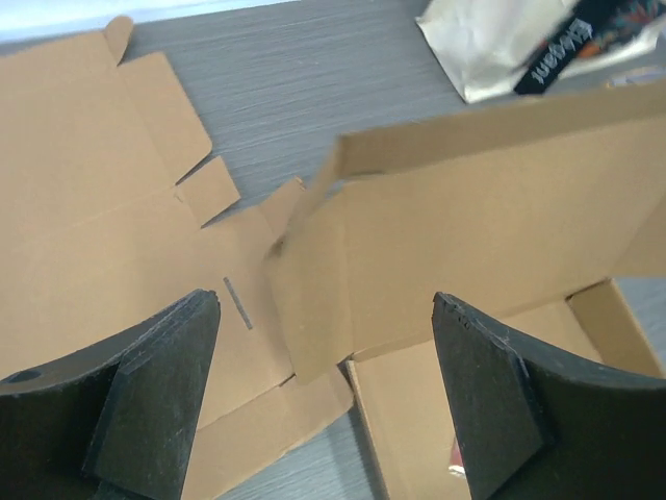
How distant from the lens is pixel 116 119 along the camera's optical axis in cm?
46.3

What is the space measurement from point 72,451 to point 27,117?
1.715 ft

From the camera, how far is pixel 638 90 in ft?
0.698

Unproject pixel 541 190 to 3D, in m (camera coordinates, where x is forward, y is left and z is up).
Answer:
(0.270, -0.138, 0.041)

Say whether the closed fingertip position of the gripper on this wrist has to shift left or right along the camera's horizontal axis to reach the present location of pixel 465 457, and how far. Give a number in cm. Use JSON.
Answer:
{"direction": "right", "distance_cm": 4.1}

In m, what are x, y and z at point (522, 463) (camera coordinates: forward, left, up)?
(0.081, -0.038, -0.042)

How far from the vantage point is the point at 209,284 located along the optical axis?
41.3cm

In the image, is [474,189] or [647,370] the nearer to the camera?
[474,189]

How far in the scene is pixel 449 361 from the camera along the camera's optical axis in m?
0.131

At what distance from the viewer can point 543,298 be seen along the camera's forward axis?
1.367 ft

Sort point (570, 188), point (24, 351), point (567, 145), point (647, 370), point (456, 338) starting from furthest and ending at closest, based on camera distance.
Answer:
point (647, 370) > point (24, 351) > point (570, 188) > point (567, 145) > point (456, 338)

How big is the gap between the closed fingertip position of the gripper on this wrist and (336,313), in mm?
172

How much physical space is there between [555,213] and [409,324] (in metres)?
0.151

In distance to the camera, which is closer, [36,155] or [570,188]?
[570,188]

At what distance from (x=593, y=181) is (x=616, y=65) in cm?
45.3

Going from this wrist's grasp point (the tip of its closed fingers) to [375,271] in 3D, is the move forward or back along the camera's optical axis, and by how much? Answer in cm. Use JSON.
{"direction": "forward", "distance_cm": 14.2}

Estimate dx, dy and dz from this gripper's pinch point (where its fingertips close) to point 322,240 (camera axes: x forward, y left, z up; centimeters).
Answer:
(10.5, 0.4, 2.6)

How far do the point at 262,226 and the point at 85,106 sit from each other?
25.2 centimetres

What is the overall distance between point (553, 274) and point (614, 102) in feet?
0.616

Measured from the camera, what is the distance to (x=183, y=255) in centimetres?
42.0

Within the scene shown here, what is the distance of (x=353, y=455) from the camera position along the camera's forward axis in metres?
0.375

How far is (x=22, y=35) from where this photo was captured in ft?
1.634

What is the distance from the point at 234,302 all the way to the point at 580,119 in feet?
1.066

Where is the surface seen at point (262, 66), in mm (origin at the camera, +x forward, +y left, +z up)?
(517, 91, 236)

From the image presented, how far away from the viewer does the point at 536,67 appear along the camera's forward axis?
501 millimetres

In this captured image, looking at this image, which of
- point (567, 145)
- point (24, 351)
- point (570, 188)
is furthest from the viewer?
point (24, 351)

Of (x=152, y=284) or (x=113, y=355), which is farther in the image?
(x=152, y=284)
